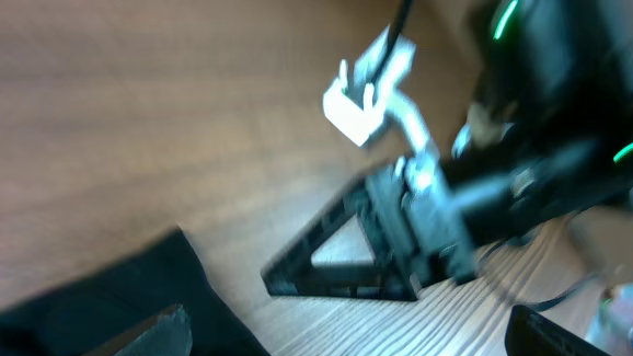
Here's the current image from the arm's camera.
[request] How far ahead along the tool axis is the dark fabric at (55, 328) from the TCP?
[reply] ~8.7 cm.
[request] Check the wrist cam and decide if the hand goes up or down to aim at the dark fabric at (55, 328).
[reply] Down.
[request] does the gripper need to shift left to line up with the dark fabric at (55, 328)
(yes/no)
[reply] Yes.
